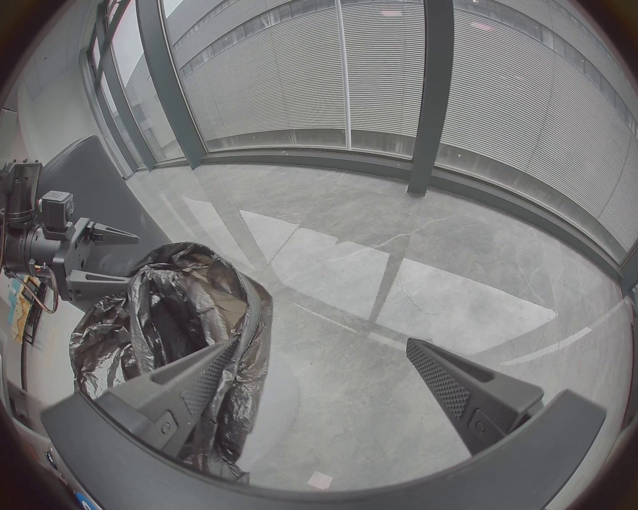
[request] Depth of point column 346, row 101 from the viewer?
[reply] 54.4 centimeters.
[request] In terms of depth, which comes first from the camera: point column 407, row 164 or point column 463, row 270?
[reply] Point column 463, row 270.
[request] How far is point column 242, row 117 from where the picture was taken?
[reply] 78.1 centimeters.
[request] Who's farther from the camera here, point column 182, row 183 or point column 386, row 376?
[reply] Point column 182, row 183.
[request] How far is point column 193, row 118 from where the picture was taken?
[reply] 90.1 centimeters.
